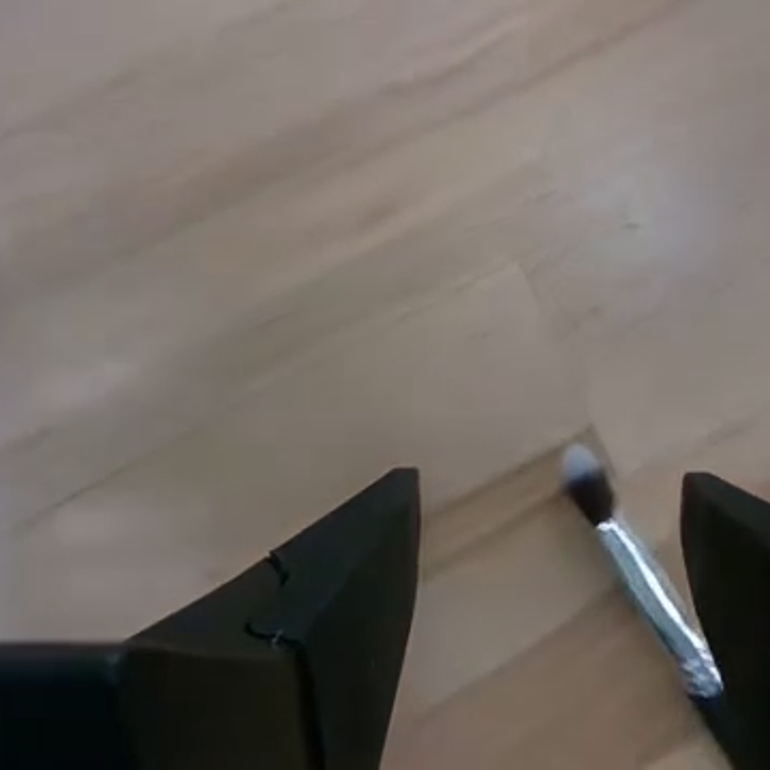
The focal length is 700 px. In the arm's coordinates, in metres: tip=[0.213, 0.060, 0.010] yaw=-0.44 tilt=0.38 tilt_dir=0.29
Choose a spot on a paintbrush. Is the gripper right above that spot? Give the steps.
Paintbrush: pixel (638, 576)
Going straight down, the gripper lands at: (536, 501)
Gap right in the picture ≈ 0.019 m
Gap up in the picture ≈ -0.015 m
Picture right, in the arm's axes = (cos(yaw), sin(yaw)) = (cos(-0.44), sin(-0.44)) = (0.905, -0.426)
Picture up, in the arm's axes = (-sin(yaw), cos(yaw)) = (0.426, 0.905)
Move = gap right × picture right + gap up × picture up = 0.019 × (0.905, -0.426) + (-0.015) × (0.426, 0.905) = (0.011, -0.022) m
Target = tip + move = (0.213, 0.060) + (0.011, -0.022) = (0.224, 0.038) m
Distance to move = √(0.011² + (-0.022)²) = 0.025 m
Lined up (within 0.02 m)? 0.025 ≥ 0.02, so no
